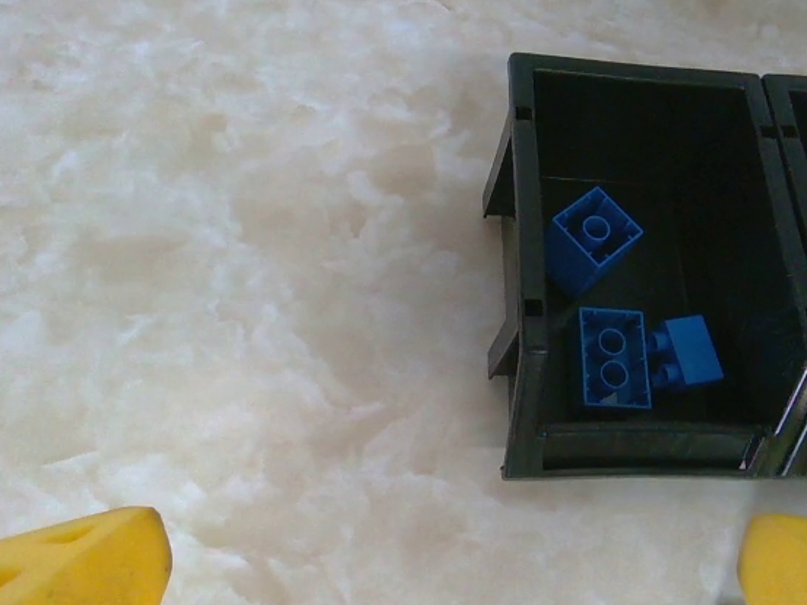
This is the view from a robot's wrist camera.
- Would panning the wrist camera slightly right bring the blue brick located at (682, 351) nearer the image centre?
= yes
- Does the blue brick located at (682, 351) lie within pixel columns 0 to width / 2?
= no
